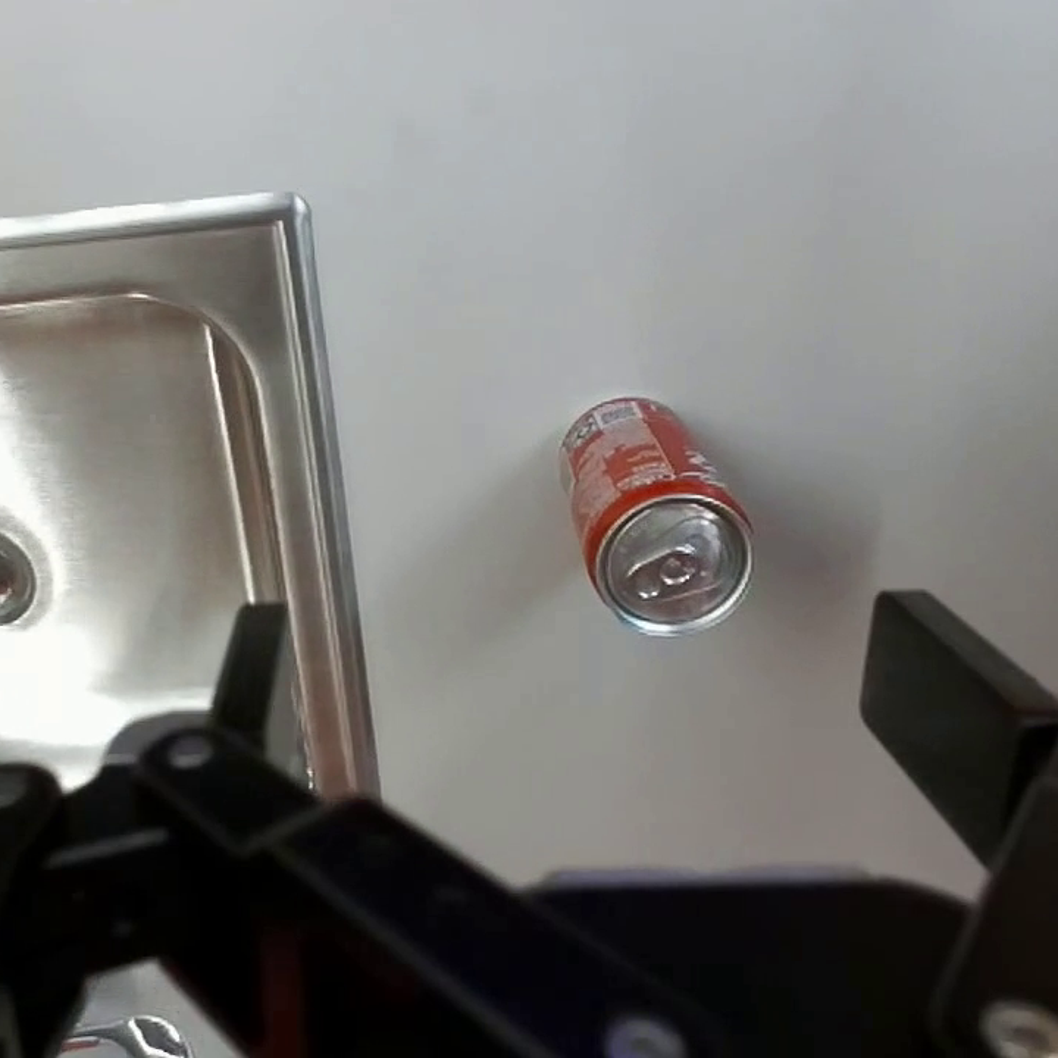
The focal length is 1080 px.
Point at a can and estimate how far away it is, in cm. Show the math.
Pixel: (664, 531)
Endpoints: (578, 536), (731, 493)
Size in pixels = sqrt((731 - 578)^2 + (536 - 493)^2) = 159 px
True size: about 5.3 cm
Distance from the camera = focal length * true size / size in pixels = 1080 * 5.3 / 159 = 36.0 cm
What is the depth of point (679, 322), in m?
0.435
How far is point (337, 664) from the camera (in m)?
0.515
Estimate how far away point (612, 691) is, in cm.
51.3
